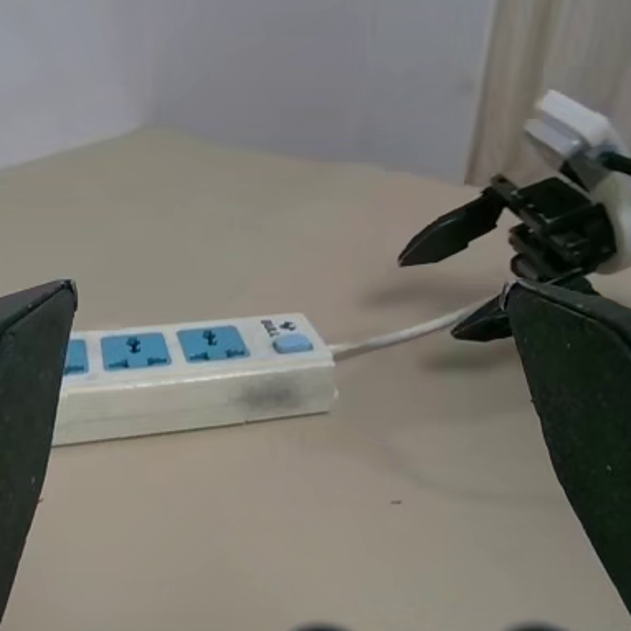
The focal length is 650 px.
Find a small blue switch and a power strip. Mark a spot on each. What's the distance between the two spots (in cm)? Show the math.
Small blue switch: at (294, 342), depth ≈ 34.8 cm
Power strip: at (184, 375), depth ≈ 32.2 cm
Gap in the image plane ≈ 5.9 cm
Depth gap = 34.8 - 32.2 = 2.6 cm
Straight-line distance = sqrt(gap in the image plane^2 + depth gap^2) = sqrt(5.9^2 + 2.6^2) = 6.4 cm
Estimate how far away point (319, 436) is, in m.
0.334
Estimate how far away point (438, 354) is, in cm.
40.9
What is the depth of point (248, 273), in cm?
51.7
